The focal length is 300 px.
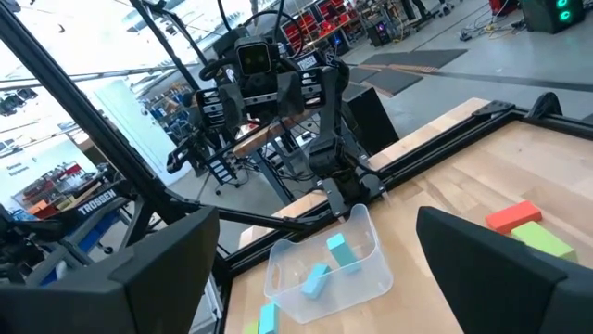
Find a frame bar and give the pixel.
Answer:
(91, 200)

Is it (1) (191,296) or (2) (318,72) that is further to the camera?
(2) (318,72)

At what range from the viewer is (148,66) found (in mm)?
4658

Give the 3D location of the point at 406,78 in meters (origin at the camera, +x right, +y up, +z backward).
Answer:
(1.469, 1.137, -3.962)

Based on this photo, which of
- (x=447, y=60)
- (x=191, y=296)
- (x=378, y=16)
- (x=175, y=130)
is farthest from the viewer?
(x=378, y=16)

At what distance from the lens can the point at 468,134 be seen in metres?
0.64

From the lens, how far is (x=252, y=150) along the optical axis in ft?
6.30

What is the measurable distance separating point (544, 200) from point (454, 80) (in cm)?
316.8

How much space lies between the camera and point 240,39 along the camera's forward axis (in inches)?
17.17

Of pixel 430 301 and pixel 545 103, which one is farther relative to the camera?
pixel 545 103

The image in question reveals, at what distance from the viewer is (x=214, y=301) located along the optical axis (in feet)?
2.10

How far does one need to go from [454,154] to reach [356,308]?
0.39 m

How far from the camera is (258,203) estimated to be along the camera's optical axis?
2879 millimetres

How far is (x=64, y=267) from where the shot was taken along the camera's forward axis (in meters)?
3.17

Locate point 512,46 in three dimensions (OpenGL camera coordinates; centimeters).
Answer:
(222.0, 119.7, -303.3)

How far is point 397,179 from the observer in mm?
653

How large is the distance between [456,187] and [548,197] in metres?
0.14

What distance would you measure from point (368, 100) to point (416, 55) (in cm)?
279.2
